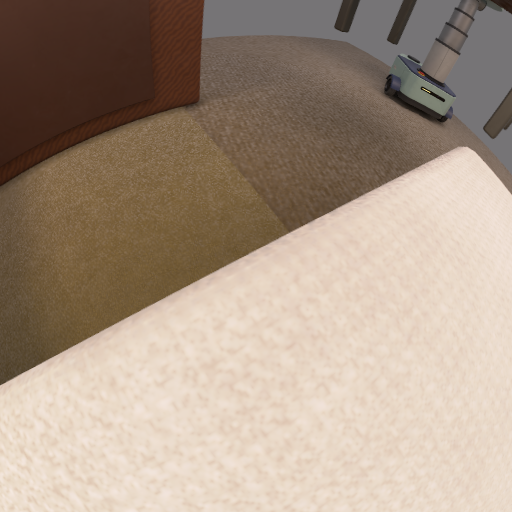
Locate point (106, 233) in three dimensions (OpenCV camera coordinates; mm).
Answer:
(-348, -52, 538)

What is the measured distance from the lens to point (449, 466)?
4.81 inches

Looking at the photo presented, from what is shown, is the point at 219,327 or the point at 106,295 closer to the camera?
the point at 219,327

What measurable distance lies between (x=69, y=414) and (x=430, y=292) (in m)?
0.296

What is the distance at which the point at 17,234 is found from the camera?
0.493 metres

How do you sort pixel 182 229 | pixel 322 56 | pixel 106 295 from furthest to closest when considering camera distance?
pixel 322 56 > pixel 182 229 > pixel 106 295

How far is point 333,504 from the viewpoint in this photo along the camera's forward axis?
0.362ft

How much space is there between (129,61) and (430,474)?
98.3cm

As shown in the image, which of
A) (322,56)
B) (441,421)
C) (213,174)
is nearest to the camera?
(441,421)

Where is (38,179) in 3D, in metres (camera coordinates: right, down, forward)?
(-0.668, -0.235, 0.582)

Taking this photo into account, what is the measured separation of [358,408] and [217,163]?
0.673 metres

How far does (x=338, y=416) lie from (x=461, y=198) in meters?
0.327

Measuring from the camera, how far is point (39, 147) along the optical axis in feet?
1.867

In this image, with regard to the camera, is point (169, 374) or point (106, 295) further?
point (106, 295)

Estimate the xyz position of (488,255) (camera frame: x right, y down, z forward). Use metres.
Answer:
(0.294, -0.001, 0.238)

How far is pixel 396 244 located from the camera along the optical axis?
0.707 feet

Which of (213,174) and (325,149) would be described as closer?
(213,174)

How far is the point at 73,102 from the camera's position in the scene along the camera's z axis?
0.535 metres

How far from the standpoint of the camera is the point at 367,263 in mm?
200

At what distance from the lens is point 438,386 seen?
0.157 meters

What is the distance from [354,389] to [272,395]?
0.057 m

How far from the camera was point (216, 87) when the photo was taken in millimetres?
924

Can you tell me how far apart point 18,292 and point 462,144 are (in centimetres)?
212.8
